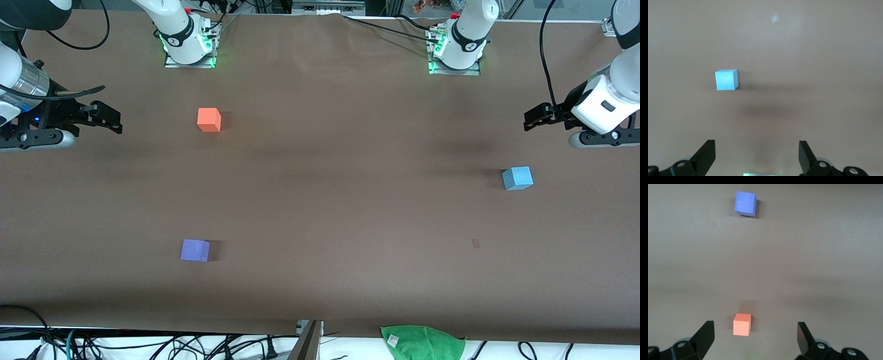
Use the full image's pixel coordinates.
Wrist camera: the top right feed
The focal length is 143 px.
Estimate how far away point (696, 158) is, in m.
0.12
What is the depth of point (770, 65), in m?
0.49
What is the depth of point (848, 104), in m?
0.52
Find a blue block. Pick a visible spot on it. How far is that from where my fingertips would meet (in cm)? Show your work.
Where the fingertips would meet: at (757, 143), depth: about 16.4 cm
Blue block: at (726, 79), depth: about 46.5 cm
Ahead = object depth - fingertip depth = 46.5 - 16.4 = 30.1 cm
Right of the fingertips: about -12.1 cm
Down from the fingertips: about -9.4 cm
Distance = sqrt(ahead^2 + right^2 + down^2) = sqrt(30.1^2 + (-12.1)^2 + (-9.4)^2) = 33.8 cm
